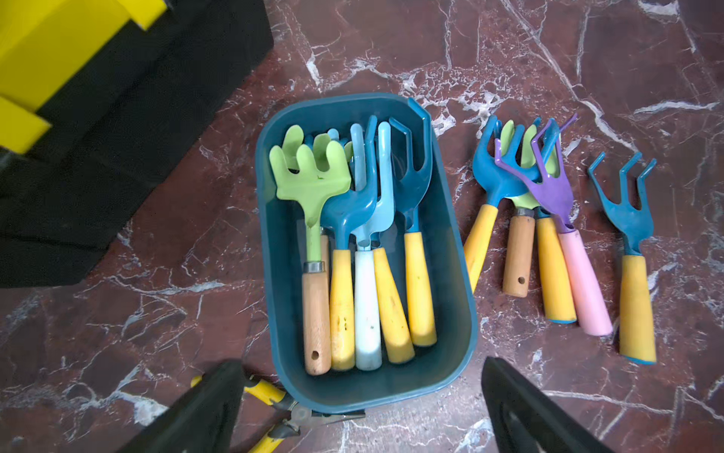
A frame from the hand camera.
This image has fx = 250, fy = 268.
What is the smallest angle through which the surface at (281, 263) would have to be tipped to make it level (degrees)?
79
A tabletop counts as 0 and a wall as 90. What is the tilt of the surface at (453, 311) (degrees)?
81
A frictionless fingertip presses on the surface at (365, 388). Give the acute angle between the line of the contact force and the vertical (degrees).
80
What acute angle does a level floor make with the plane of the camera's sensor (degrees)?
12
